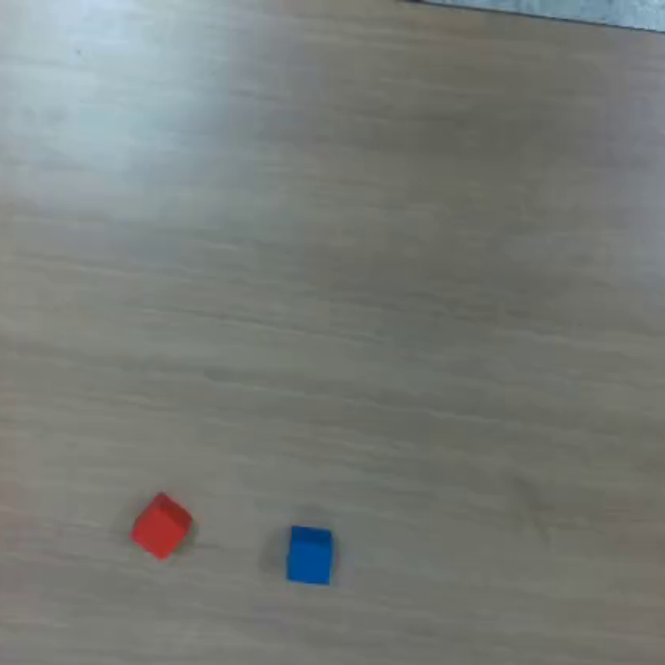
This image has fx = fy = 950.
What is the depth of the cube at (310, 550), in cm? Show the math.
Physical span ≈ 3.1 cm
Endpoints: (307, 582), (312, 529)
Apparent span = √((312 - 307)² + (582 - 529)²) = 53 px
Distance from the camera = focal length · physical span / apparent span = 950 · 3.1 / 53 = 55.6 cm
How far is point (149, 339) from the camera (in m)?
0.566
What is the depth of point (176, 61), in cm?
52.8
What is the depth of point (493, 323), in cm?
55.4
